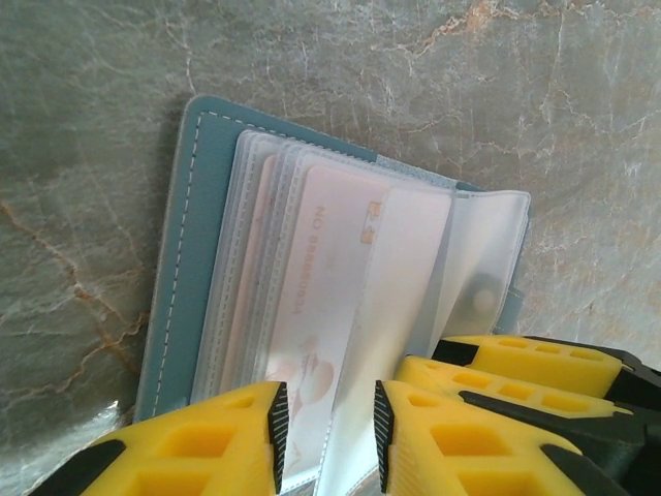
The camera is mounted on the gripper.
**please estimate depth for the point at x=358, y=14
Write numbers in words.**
eleven centimetres

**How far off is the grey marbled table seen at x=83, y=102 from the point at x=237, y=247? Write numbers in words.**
four centimetres

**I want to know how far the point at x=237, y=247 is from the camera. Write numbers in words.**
nine centimetres

